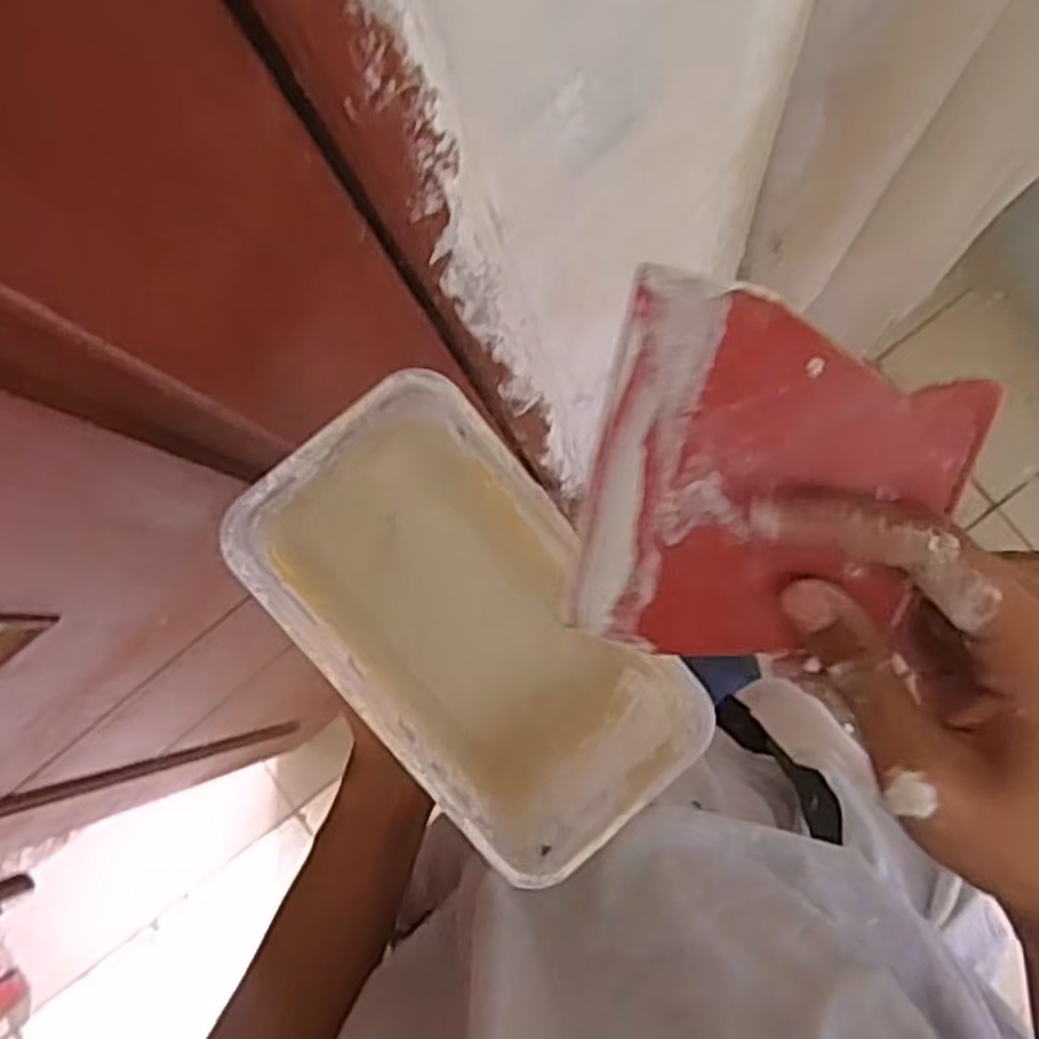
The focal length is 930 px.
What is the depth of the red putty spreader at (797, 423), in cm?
28.8
